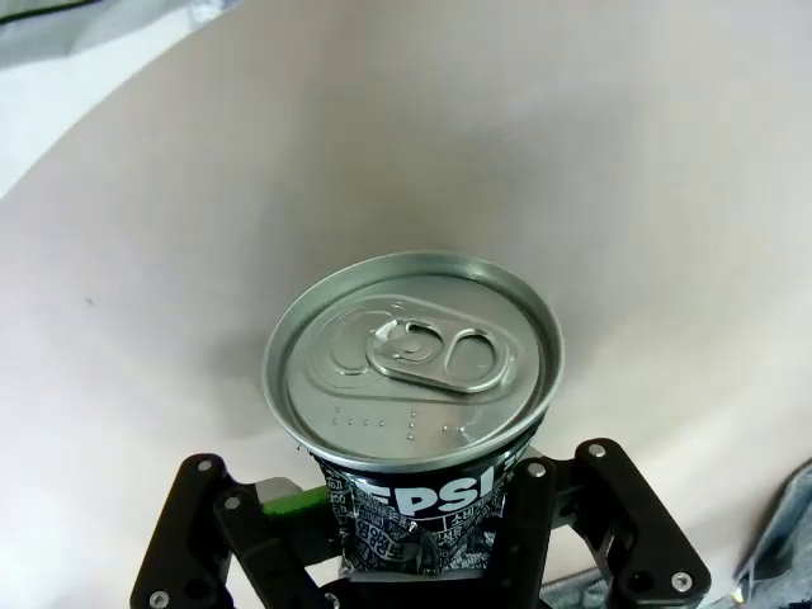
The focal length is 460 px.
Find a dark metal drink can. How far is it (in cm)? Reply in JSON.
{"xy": [412, 371], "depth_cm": 9.3}
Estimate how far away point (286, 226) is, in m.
0.114
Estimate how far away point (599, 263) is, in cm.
12.1
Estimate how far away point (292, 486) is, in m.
0.112
